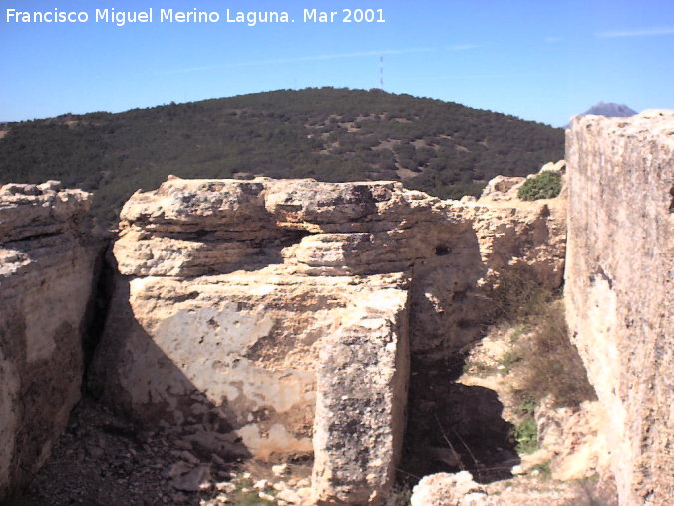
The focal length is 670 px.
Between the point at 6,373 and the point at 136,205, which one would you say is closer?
the point at 6,373

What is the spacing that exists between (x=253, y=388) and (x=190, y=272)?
1.28 m

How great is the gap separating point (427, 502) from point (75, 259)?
13.2ft

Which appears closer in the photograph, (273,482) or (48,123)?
(273,482)

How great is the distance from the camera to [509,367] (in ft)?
23.0

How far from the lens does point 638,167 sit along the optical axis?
13.4ft

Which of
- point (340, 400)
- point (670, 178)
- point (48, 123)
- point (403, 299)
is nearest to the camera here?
point (670, 178)

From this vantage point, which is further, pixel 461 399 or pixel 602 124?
pixel 461 399

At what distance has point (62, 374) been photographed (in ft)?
20.3

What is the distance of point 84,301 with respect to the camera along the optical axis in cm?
662

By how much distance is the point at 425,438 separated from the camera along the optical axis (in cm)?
645

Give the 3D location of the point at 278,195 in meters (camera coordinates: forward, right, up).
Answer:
(6.56, -0.57, 0.57)

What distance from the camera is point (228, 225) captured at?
666cm

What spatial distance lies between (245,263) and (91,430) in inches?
84.1

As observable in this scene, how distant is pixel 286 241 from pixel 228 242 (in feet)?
1.92

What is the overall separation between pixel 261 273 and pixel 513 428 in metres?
2.83

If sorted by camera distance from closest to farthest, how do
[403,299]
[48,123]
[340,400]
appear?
1. [340,400]
2. [403,299]
3. [48,123]

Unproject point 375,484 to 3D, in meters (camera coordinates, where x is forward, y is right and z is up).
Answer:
(5.12, 0.29, -1.77)

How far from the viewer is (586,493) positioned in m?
4.43

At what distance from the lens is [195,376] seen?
6.55 meters

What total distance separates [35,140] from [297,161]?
12.0 metres

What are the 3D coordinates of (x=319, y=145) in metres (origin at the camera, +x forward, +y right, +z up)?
(27.50, -0.72, 4.41)

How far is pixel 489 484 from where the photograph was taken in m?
5.01
